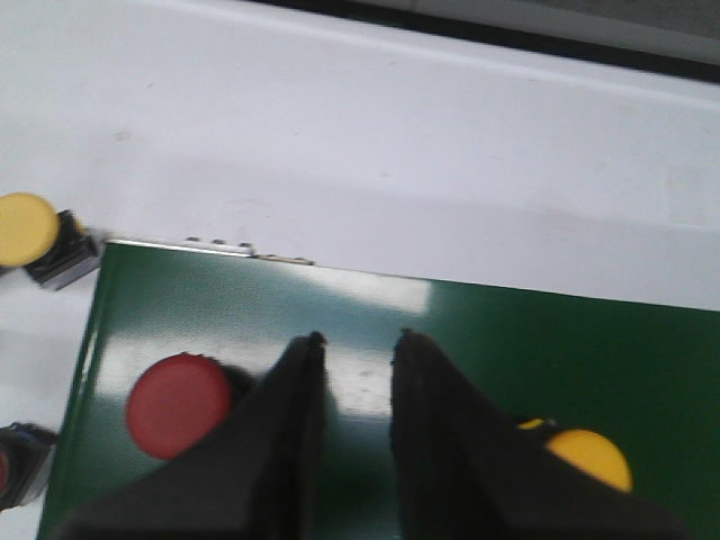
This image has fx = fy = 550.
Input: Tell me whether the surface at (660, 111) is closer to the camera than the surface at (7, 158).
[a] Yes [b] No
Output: b
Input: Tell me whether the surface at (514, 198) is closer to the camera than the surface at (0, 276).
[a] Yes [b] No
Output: b
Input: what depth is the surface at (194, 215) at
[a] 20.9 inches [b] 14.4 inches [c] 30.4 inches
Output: b
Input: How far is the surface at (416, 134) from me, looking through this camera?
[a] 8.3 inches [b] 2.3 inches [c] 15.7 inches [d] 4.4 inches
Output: c
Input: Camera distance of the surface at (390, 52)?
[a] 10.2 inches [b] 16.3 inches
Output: b
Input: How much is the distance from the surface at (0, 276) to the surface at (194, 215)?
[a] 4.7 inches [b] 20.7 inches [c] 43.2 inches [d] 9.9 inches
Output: a
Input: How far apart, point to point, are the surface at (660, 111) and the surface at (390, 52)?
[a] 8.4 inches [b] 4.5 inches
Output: a
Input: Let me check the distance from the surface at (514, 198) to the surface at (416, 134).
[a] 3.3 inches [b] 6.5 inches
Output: a
